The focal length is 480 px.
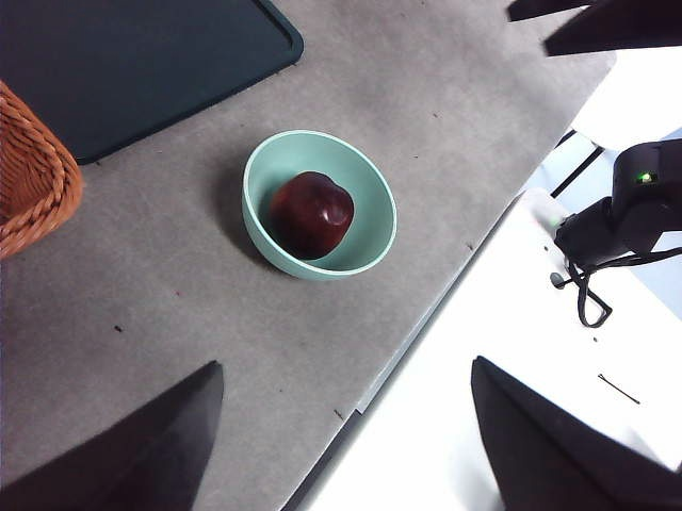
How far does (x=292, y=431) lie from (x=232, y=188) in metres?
0.19

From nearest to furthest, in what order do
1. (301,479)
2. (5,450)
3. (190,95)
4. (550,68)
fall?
(5,450) → (301,479) → (190,95) → (550,68)

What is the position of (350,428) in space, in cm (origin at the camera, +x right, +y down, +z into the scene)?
(0.1, 12.4, 34.8)

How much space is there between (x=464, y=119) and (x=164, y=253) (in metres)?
0.38

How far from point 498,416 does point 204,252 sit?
0.945 ft

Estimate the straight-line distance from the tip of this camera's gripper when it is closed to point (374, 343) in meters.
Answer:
0.27

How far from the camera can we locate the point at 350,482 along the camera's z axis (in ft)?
1.09

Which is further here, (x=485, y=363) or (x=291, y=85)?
(x=291, y=85)

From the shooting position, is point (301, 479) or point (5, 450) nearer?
point (5, 450)

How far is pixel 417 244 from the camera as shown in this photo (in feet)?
1.47

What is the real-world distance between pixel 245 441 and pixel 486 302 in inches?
10.10

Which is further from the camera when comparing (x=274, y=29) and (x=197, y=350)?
(x=274, y=29)

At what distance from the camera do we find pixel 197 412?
0.341 ft

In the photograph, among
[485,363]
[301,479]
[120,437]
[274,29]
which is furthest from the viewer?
[274,29]

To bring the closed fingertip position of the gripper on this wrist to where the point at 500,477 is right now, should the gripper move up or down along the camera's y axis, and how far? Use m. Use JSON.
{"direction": "down", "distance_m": 0.018}

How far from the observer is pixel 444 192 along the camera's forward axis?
0.50 meters

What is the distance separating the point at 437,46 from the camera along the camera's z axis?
23.62 inches

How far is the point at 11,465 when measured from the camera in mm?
255

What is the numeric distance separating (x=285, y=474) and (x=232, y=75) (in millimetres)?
328

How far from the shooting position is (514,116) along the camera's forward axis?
0.61m

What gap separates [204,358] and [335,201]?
5.54 inches

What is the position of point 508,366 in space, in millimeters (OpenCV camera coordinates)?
(144, 100, 439)

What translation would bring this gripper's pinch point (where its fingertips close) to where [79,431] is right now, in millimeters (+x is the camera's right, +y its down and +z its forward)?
(-153, 70, 152)

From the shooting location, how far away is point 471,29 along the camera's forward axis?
2.148ft

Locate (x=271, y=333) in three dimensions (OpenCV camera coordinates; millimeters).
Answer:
(-57, 56, 351)

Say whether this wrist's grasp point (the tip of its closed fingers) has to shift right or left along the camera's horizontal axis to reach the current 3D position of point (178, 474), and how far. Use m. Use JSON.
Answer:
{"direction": "left", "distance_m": 0.035}

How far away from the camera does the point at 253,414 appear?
1.052ft
